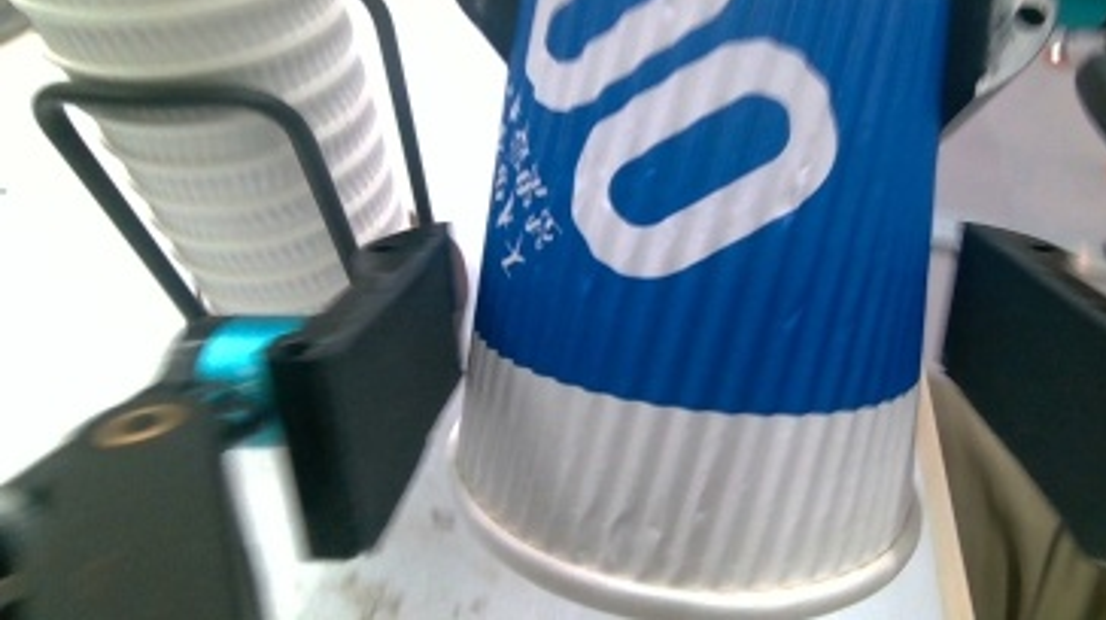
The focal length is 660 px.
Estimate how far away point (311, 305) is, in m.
0.226
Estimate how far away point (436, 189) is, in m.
0.337
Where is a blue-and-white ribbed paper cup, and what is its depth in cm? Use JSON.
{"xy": [691, 414], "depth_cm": 6.9}
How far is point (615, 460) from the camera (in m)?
0.070
